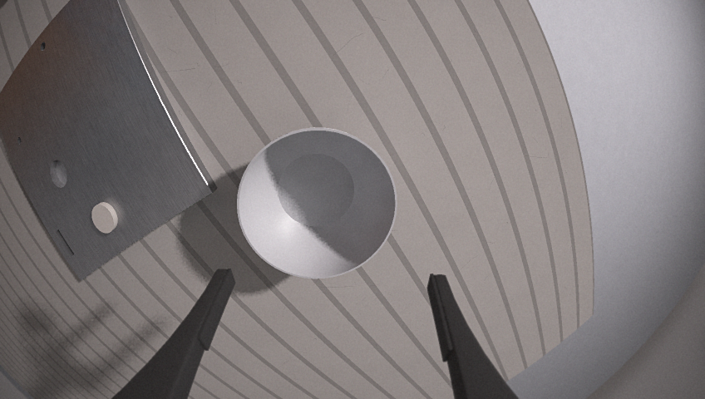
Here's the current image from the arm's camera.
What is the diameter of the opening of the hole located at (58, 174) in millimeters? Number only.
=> 25
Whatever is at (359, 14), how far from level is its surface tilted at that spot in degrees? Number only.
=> 0
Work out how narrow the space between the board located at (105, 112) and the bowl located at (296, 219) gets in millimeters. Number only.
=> 32
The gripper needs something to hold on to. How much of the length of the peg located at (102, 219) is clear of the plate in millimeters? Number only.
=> 6
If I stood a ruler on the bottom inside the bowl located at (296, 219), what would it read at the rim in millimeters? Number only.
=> 38
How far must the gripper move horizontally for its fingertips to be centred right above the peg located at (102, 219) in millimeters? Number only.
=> 181
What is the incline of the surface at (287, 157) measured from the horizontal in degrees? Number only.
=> 42
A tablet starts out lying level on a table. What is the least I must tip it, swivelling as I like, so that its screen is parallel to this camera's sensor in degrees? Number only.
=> 21
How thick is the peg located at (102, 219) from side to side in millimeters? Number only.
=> 25
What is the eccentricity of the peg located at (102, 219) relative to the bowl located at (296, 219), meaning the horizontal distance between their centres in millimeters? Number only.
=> 180
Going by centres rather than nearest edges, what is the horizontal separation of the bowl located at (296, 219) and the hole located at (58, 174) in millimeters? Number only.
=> 232
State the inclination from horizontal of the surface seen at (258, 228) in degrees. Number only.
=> 66
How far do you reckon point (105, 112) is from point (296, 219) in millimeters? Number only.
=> 173
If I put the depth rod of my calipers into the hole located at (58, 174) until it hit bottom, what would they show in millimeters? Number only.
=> 9
